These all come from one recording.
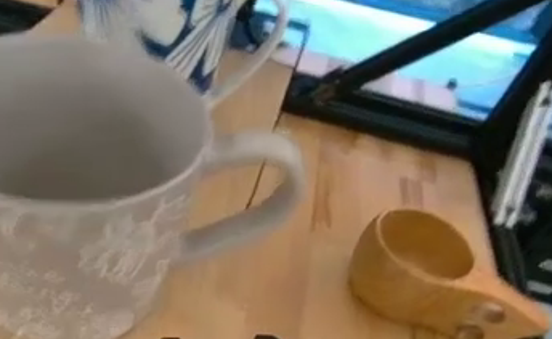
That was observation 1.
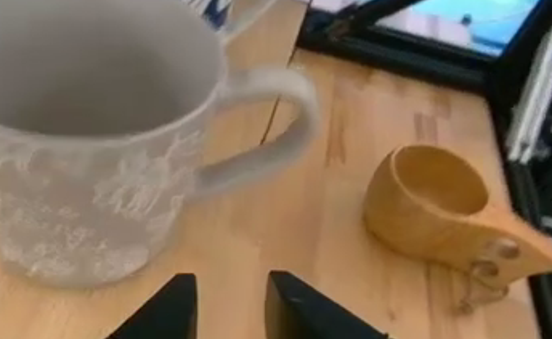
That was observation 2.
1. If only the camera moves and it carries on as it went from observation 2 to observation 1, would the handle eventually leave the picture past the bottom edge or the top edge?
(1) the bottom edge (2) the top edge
1
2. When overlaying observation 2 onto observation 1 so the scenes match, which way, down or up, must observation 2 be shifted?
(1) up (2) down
2
